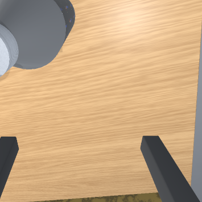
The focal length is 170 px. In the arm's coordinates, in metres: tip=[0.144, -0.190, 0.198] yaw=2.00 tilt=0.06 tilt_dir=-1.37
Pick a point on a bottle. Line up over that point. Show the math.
Bottle: pixel (28, 27)
Going straight down, the gripper lands at: (85, 48)
Gap right in the image ≈ -0.035 m
Gap up in the image ≈ 0.062 m
Image right, in the arm's axes = (cos(yaw), sin(yaw)) = (cos(2.00), sin(2.00)) = (-0.416, 0.909)
Image up, in the arm's axes = (-sin(yaw), cos(yaw)) = (-0.909, -0.416)
Move = gap right × image right + gap up × image up = -0.035 × (-0.416, 0.909) + 0.062 × (-0.909, -0.416) = (-0.042, -0.058) m
Target = tip + move = (0.144, -0.190) + (-0.042, -0.058) = (0.102, -0.248) m
Distance to move = √((-0.042)² + (-0.058)²) = 0.072 m
Lined up before the move (within 0.02 m)? 0.072 ≥ 0.02, so no
